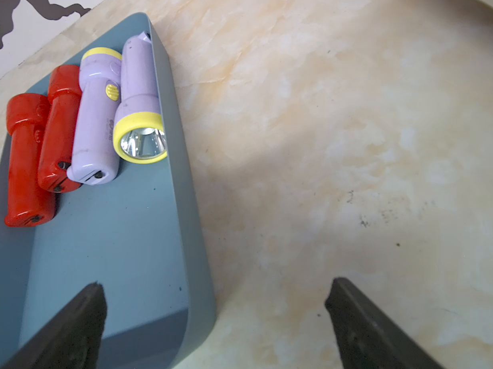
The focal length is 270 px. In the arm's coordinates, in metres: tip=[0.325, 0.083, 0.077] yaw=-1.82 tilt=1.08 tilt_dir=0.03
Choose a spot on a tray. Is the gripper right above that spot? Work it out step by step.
Tray: at (113, 245)
Going straight down, the gripper lands at: (276, 308)
Error right in the picture ≈ -0.125 m
Error up in the picture ≈ 0.041 m
Picture right, in the arm's axes = (cos(yaw), sin(yaw)) = (cos(-1.82), sin(-1.82)) = (-0.247, -0.969)
Picture up, in the arm's axes = (-sin(yaw), cos(yaw)) = (0.969, -0.247)
Move = error right × picture right + error up × picture up = -0.125 × (-0.247, -0.969) + 0.041 × (0.969, -0.247) = (0.071, 0.111) m
Target = tip + move = (0.325, 0.083) + (0.071, 0.111) = (0.396, 0.194) m
Distance to move = √(0.071² + 0.111²) = 0.132 m
Lined up (within 0.02 m)? 0.132 ≥ 0.02, so no
